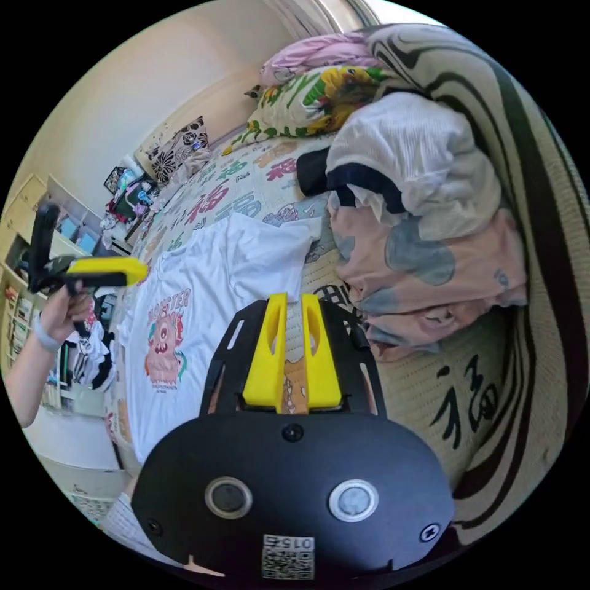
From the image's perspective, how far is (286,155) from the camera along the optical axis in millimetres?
407

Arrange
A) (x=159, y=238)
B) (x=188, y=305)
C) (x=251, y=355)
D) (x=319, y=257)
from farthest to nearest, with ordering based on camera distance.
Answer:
(x=159, y=238) > (x=188, y=305) > (x=319, y=257) > (x=251, y=355)

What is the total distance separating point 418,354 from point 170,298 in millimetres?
448

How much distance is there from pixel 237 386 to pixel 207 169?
1069 mm

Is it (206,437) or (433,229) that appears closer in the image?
(206,437)

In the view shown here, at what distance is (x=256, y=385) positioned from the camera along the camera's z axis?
0.06 m

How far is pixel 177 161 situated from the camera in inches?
35.83

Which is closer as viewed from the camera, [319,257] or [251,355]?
[251,355]

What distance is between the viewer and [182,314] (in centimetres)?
29.4

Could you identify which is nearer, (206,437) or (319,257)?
(206,437)

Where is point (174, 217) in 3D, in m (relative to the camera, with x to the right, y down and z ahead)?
(-0.496, -0.337, 0.579)

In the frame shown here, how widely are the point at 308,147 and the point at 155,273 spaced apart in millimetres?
592

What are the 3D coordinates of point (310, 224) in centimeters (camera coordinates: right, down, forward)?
(2.7, -11.7, 25.6)

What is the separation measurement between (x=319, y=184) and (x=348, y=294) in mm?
211

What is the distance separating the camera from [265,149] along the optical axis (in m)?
0.50

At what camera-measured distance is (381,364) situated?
152mm

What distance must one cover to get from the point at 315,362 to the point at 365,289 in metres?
0.12

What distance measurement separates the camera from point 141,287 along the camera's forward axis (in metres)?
0.46

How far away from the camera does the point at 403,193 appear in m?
0.09

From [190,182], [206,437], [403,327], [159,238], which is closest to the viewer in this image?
[206,437]

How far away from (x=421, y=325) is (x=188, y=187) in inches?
43.25

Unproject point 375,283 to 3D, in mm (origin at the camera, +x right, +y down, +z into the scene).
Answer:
(79, -14, 155)

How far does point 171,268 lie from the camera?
0.38 metres
